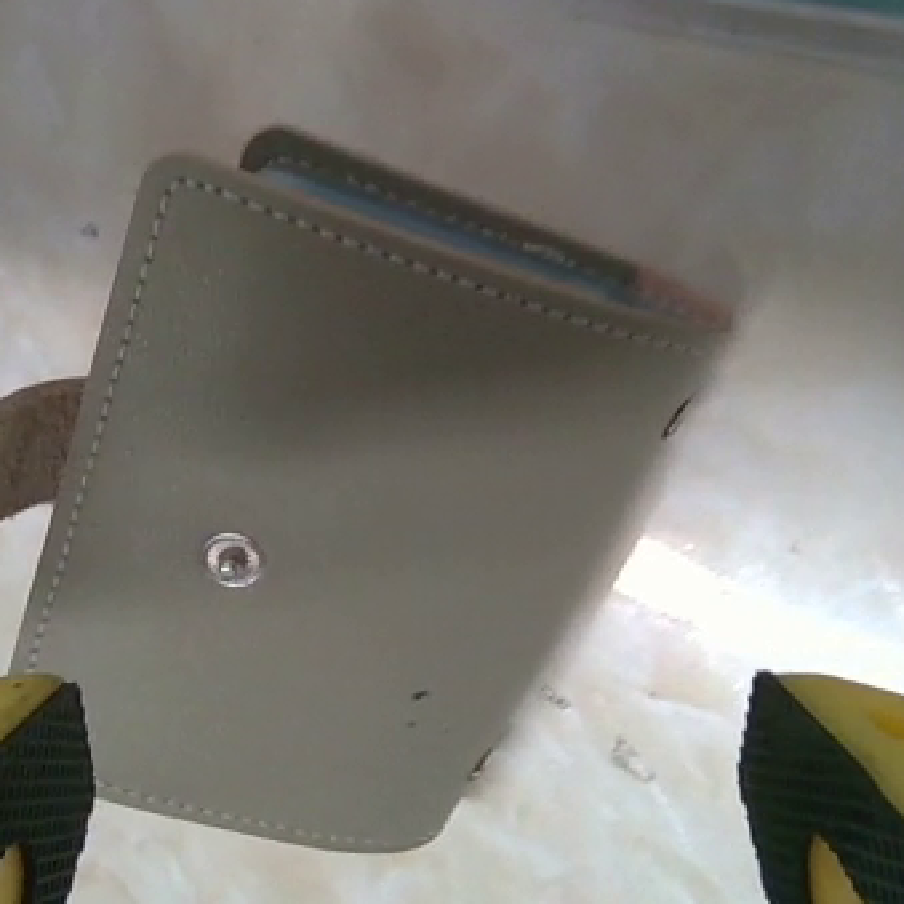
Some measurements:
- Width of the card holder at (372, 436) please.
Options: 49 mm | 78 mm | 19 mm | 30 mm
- 78 mm
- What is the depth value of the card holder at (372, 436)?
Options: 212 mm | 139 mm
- 139 mm
